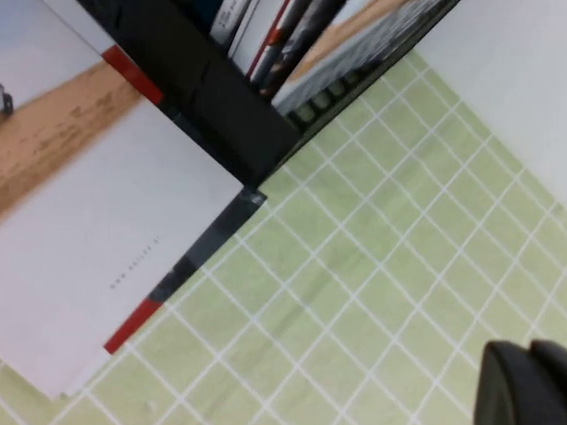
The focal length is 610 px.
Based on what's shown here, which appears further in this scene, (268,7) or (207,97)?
(207,97)

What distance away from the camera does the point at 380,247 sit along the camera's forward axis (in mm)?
550

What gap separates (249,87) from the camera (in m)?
0.436

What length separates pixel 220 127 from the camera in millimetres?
489

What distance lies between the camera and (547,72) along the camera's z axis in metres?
0.587

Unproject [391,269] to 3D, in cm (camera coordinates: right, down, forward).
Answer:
(9.7, 5.1, 54.5)

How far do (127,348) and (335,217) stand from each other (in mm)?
215

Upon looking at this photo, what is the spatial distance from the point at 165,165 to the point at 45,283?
0.437 feet

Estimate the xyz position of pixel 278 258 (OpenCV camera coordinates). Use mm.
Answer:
(-4, 38, 502)

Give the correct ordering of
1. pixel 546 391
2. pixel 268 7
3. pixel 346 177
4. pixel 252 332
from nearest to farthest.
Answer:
pixel 546 391 < pixel 268 7 < pixel 252 332 < pixel 346 177

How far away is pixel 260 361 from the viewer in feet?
1.511

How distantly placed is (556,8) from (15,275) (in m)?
0.495

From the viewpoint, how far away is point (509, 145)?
26.19 inches

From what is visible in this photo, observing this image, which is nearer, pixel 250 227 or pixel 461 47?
pixel 250 227

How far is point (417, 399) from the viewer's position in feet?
1.649

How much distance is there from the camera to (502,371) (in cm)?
10.2

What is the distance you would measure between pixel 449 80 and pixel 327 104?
0.167 meters

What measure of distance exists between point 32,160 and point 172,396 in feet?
0.658

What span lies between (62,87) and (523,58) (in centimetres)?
42.3

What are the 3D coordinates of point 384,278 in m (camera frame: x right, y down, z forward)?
(0.089, 0.059, 0.538)

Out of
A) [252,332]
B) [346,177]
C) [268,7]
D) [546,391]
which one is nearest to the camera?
[546,391]

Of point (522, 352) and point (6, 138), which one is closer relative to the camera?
point (522, 352)

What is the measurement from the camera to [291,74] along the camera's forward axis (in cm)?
42.5
